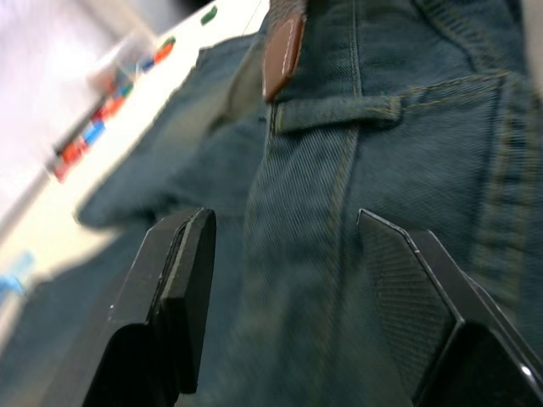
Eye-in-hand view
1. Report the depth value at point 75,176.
0.502 meters.
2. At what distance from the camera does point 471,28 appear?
0.145 meters.
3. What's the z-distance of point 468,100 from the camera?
0.115 meters.
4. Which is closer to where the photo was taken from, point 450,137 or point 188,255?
Point 188,255.
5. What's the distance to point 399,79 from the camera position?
0.140 meters.
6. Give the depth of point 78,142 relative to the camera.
0.603 meters.
